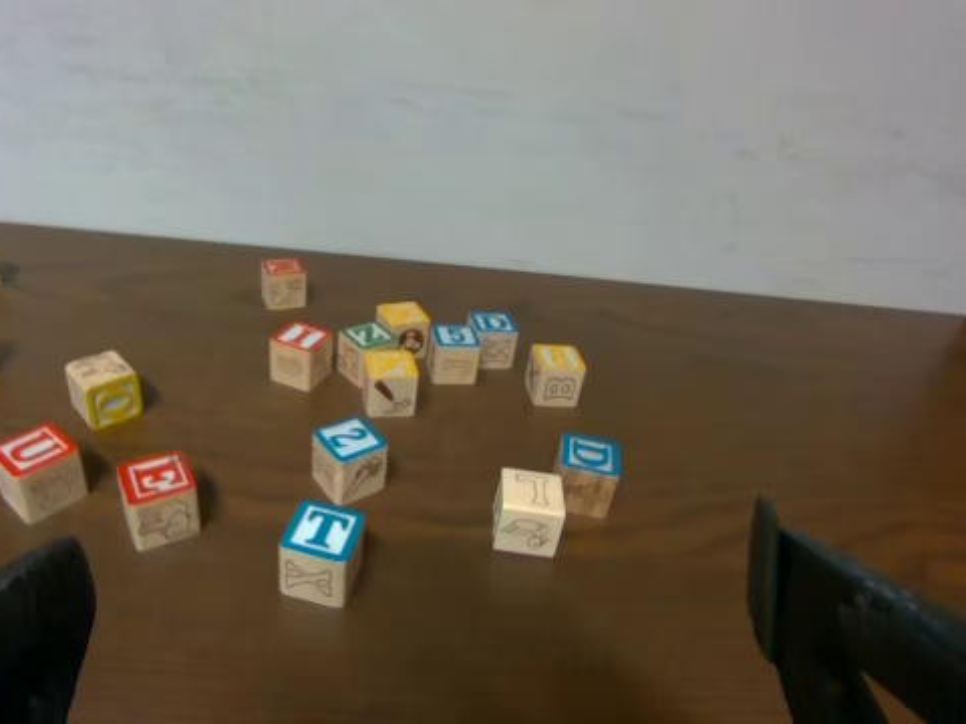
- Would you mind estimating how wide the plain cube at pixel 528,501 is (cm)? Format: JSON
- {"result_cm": 3.3}
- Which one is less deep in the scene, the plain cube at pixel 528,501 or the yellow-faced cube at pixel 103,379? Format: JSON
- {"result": "plain cube"}
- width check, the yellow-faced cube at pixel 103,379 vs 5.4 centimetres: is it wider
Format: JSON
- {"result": false}
